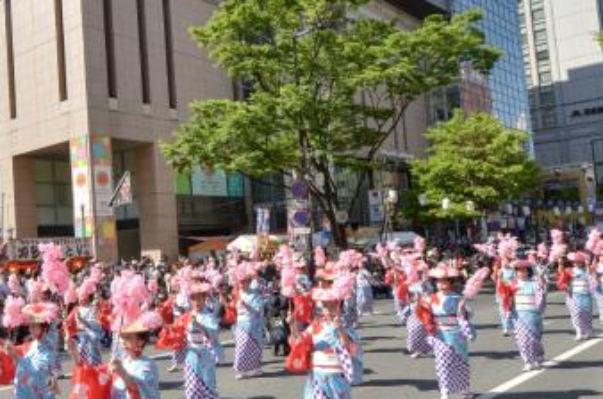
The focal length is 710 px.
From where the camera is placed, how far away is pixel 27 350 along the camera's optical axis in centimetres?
680

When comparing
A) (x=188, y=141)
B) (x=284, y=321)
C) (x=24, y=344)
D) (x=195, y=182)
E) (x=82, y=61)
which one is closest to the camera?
(x=24, y=344)

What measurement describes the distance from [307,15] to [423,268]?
34.5 ft

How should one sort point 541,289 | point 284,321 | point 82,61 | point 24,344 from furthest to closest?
1. point 82,61
2. point 284,321
3. point 541,289
4. point 24,344

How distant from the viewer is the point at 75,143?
35418 millimetres

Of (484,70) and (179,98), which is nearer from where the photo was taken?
(484,70)

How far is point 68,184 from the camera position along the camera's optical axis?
42679mm

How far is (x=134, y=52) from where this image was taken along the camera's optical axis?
3871 cm

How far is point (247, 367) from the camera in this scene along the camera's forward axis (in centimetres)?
1278

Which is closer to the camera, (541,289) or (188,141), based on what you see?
(541,289)

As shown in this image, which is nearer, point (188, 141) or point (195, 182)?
point (188, 141)

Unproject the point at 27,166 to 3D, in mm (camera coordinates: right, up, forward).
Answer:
(-16290, 2001, 39771)

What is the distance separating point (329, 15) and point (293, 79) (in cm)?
215

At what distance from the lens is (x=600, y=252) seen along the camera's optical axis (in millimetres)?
17658

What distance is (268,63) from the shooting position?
21.6 metres

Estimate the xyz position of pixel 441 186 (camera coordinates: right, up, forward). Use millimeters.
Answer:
(6708, 690, 38063)

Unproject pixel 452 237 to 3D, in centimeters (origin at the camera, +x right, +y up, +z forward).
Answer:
(1102, -294, 5811)

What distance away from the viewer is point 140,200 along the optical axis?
40.0m

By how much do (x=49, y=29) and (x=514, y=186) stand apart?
2589 cm

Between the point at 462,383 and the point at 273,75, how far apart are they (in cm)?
1400

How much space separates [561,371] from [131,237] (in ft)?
104

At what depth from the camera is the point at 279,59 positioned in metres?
21.8

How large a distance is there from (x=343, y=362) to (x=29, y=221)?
36.1 meters
